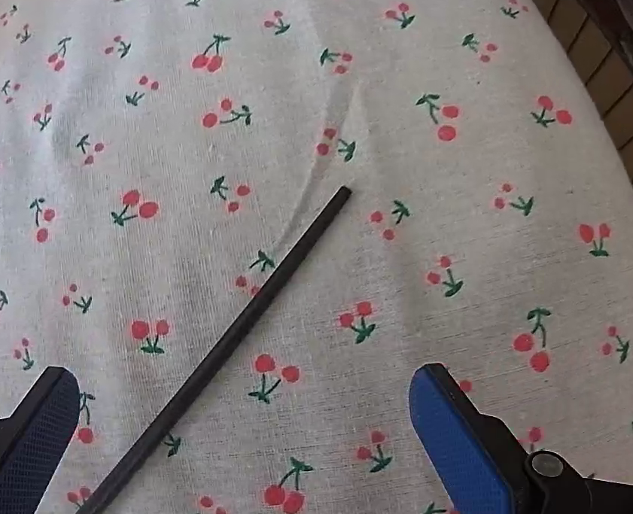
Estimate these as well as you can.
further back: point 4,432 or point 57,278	point 57,278
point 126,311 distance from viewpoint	0.144 m
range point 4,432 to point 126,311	0.075 m
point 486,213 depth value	0.138 m
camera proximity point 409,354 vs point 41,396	point 41,396
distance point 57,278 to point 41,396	0.075 m
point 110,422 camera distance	0.137 m
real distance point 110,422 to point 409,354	0.099 m
